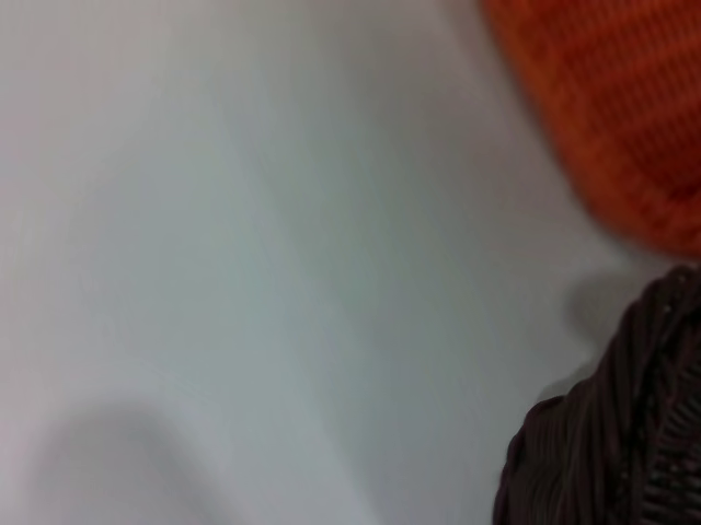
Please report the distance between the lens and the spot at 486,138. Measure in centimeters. 31.1 centimeters.
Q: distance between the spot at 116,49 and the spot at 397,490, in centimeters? 24.2 centimeters.
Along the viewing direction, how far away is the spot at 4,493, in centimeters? 28.8 centimeters.
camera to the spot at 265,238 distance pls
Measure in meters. 0.305 meters.
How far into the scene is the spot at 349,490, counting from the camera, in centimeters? 28.8 centimeters.
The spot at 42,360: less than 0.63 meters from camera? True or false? True.
